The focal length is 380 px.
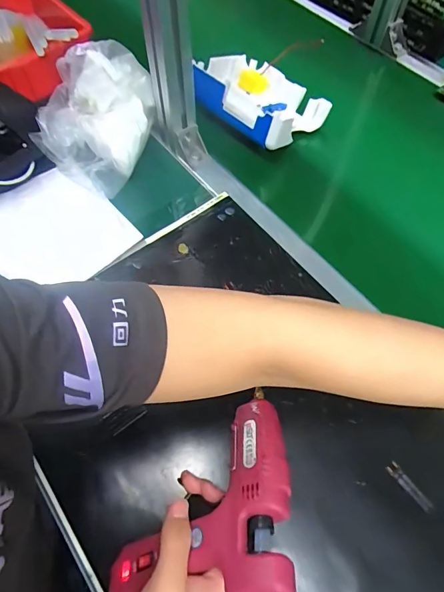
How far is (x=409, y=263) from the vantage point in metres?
1.03

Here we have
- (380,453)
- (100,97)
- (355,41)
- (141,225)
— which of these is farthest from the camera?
(355,41)

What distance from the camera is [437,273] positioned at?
1.02 m

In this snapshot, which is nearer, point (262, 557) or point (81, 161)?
point (262, 557)

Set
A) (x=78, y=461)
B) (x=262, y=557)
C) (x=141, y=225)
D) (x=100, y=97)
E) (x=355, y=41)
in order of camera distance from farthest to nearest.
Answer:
(x=355, y=41), (x=100, y=97), (x=141, y=225), (x=78, y=461), (x=262, y=557)

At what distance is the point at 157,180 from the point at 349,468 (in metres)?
0.43

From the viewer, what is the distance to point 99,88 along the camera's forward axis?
1.817 ft

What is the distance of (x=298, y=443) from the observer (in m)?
0.39

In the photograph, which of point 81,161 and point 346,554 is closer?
point 346,554

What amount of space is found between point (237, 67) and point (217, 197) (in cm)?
27.1

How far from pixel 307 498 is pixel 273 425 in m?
0.09

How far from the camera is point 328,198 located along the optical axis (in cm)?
97.1

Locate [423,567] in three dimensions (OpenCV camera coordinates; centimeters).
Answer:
(17.7, 23.8, 33.7)

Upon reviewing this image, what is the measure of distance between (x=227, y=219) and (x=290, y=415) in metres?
0.26

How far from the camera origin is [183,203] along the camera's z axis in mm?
532

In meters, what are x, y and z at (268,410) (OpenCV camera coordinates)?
(0.041, 0.101, 0.340)

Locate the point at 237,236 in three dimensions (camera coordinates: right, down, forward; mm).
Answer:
(19, -76, 492)

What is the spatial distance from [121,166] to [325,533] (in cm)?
47.6

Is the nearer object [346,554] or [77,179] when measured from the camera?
[346,554]

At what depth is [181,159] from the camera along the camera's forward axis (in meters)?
0.57

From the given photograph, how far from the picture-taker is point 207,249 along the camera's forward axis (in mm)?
490

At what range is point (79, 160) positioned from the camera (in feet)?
1.79

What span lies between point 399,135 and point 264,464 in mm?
794
